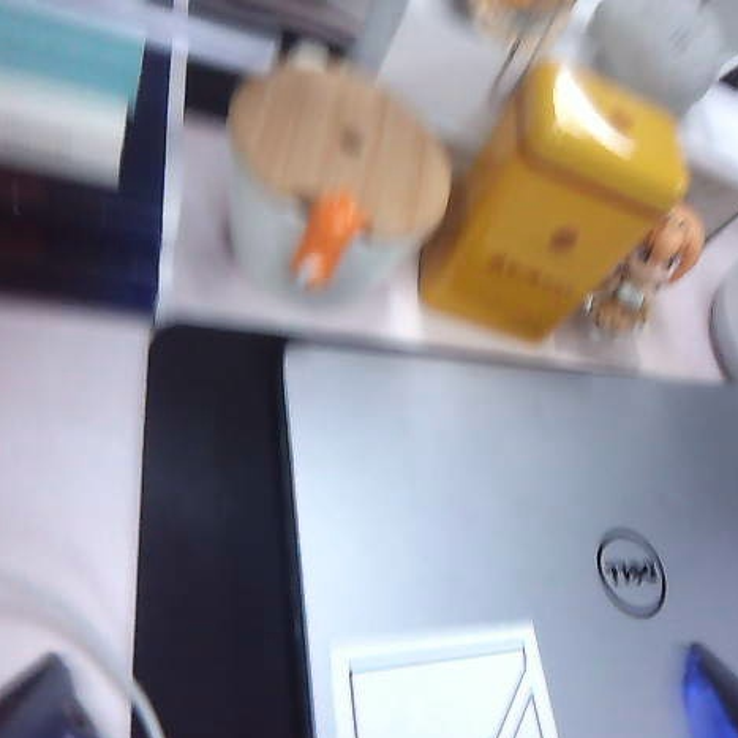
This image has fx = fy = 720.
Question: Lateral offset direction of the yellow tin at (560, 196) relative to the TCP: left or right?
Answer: I'm going with right.

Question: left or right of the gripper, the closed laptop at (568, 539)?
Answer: I'd say right.

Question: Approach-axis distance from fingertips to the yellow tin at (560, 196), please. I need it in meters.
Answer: Still 0.280 meters.

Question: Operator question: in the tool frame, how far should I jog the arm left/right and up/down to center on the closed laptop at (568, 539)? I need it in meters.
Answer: It's 0.062 meters right and 0.168 meters down.

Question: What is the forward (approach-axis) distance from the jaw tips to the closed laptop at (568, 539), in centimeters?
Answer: Roughly 19.5 centimeters ahead of the tips.

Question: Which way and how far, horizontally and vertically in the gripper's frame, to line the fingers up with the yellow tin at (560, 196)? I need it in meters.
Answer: Move 0.056 meters right and 0.025 meters down.

